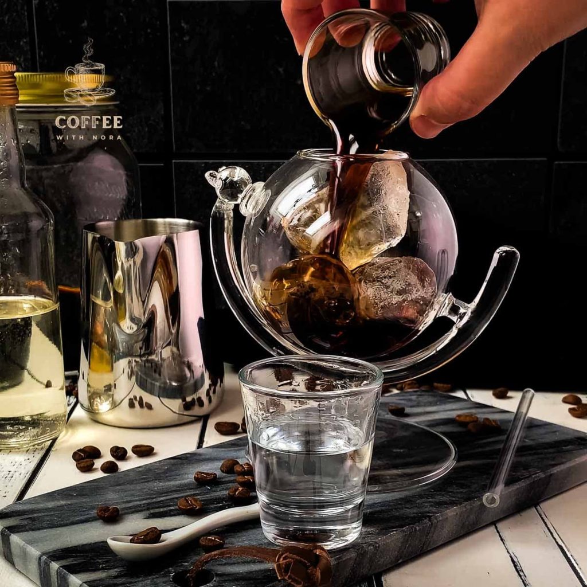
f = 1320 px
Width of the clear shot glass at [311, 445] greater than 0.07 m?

no

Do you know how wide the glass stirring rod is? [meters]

about 0.006 m

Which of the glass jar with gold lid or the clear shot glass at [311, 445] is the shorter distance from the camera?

the clear shot glass

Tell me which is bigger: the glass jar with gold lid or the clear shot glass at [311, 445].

the glass jar with gold lid

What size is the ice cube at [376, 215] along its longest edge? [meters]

about 0.046 m

